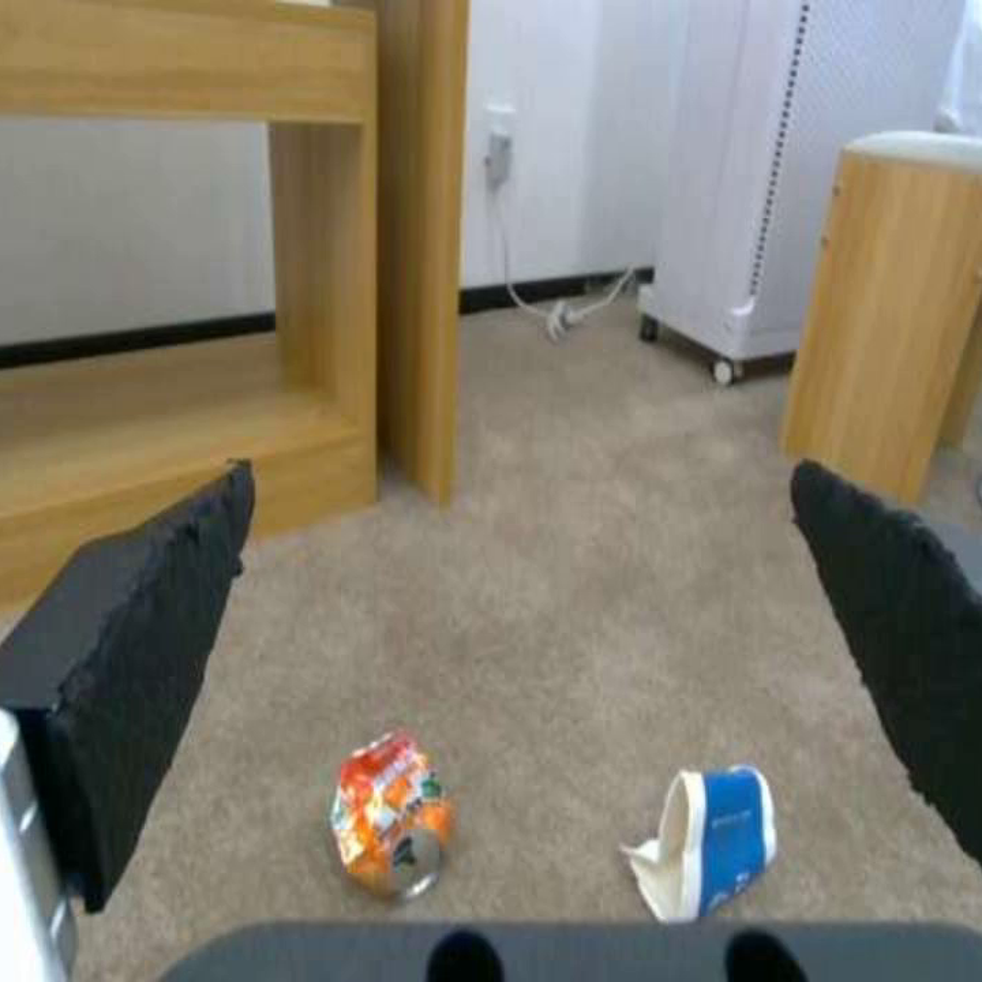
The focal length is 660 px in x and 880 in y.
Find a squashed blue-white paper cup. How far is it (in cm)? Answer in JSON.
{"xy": [712, 839], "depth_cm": 51.1}
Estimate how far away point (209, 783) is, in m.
0.588
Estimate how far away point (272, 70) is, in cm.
72.4
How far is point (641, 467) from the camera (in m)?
1.122
